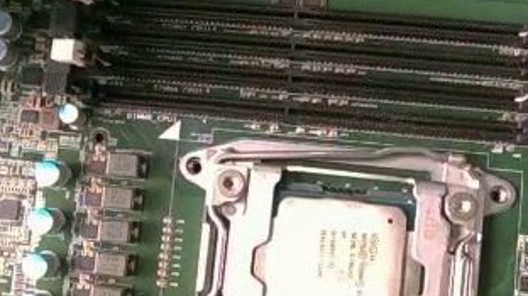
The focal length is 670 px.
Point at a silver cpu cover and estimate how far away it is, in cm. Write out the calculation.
Location: (335, 273)
Edge pixels: (202, 260), (477, 278)
Apparent span = sqrt((477 - 202)**2 + (278 - 260)**2) = 276 px
Real span ~ 8.2 cm
Distance = focal length * real span / apparent span = 670 * 8.2 / 276 = 19.9 cm
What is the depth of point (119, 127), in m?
0.215
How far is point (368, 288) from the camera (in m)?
0.197
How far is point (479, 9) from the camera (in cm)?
20.9
